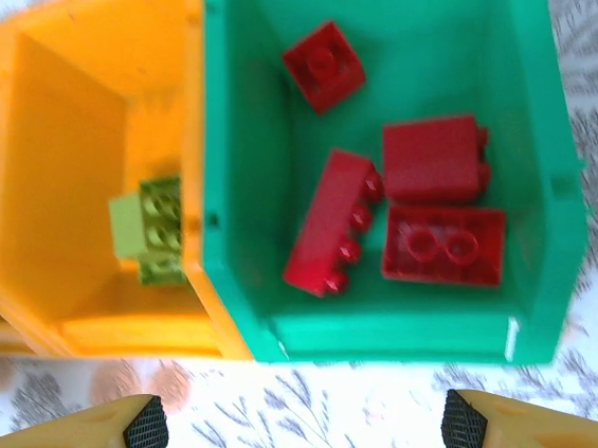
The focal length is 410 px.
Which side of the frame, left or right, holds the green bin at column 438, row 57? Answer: right
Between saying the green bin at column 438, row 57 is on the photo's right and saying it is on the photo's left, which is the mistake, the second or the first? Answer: the second
